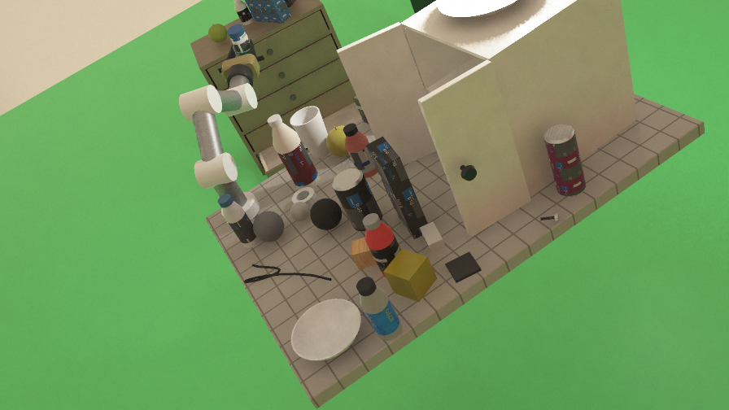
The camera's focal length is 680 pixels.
**What's the depth to the ball seen at (299, 211) (metres)? A rough figure will do.**
Maybe 1.5 meters.

**What's the depth to the bottle seen at (293, 154) (metres)? A rough figure will do.**
Maybe 1.5 meters.

**What's the depth to pixel (472, 38) (metres)? A rough figure will do.**
Maybe 1.2 meters.

**What's the depth to the bowl seen at (326, 329) (metres)? A rough figure will do.**
Maybe 1.2 meters.

**What's the depth to the can seen at (355, 197) (metres)? A rough figure will do.**
Maybe 1.3 meters.

**What's the depth to pixel (343, 325) (metres)? A rough figure will do.**
Maybe 1.2 meters.

**Which is farther away in this picture, pixel (194, 263) or pixel (642, 364)?**
Pixel (194, 263) is deeper.

**is the camera less than 0.5 meters away from pixel (336, 344)
Return a boolean.**
false

